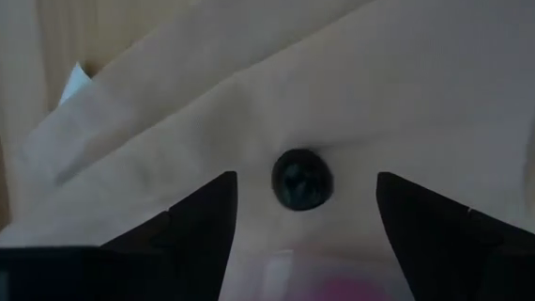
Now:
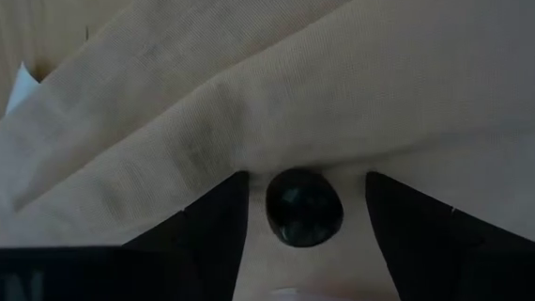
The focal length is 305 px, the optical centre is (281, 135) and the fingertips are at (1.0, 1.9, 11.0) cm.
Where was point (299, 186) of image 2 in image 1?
[298, 163]
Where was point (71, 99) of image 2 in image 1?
[113, 95]
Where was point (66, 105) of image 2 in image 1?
[108, 100]
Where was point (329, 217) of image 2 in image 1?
[323, 187]
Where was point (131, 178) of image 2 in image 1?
[158, 156]
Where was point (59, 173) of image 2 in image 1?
[99, 152]
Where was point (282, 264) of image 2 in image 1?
[282, 226]
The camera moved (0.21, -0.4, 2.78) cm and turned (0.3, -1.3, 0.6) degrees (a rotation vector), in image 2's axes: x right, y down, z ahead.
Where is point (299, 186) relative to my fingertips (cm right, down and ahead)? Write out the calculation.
Match in image 1: (298, 163)
Lens distortion: small
Corrected for the turn = (298, 163) rotated by (-0.3, 1.3, -0.6) degrees = (305, 164)
Shift in y = 164 - 186 = -22 px
Pixels from centre = 164 - 135 = 29 px
Depth = (focal length * move down - pixels from centre * move ahead) / shift = (305 * (-0.4) - 29 * 2.78) / (-22) = (-122 - 80.62) / (-22) = -202.62 / (-22) = 9.2 cm
Right of the camera = (x - centre x) * depth / focal length = (299 - 281) * 9.2 / 305 = 0.5 cm
Down from the camera = (y - centre y) * depth / focal length = (186 - 135) * 9.2 / 305 = 1.5 cm
From the fingertips = (right, down, depth) - fingertips = (0.5, 1.5, 9.2) - (1.0, 1.9, 11.0) = (-0.5, -0.4, -1.8) cm
Between the fingers? yes
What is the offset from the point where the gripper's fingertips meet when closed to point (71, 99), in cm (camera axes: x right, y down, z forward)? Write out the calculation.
Match in image 1: (113, 95)
Lens distortion: small
Corrected for the turn = (113, 95) rotated by (-0.3, 1.3, -0.6) degrees = (122, 99)
Shift in x = 122 - 71 = 51 px
Pixels from centre = 122 - 281 = -159 px
Depth = (focal length * move right - pixels from centre * move ahead) / shift = (305 * 0.21 - (-159) * 2.78) / 51 = (64.05 - (-442.02)) / 51 = 506.07 / 51 = 9.9 cm
Right of the camera = (x - centre x) * depth / focal length = (71 - 281) * 9.9 / 305 = -6.8 cm
Down from the camera = (y - centre y) * depth / focal length = (99 - 135) * 9.9 / 305 = -1.2 cm
From the fingertips = (right, down, depth) - fingertips = (-6.8, -1.2, 9.9) - (1.0, 1.9, 11.0) = (-7.8, -3.1, -1.1) cm
Between the fingers? no
